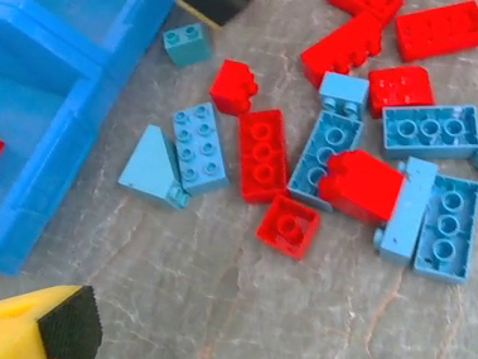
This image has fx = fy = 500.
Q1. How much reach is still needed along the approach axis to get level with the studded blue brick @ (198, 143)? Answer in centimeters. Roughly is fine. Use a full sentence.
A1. Looking down the gripper's axis, the fingertips are behind the studded blue brick @ (198, 143) by 25 cm.

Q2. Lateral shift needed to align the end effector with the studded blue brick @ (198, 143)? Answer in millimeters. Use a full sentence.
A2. Centering the tool tip on the studded blue brick @ (198, 143) calls for a sideways translation of 82 mm left.

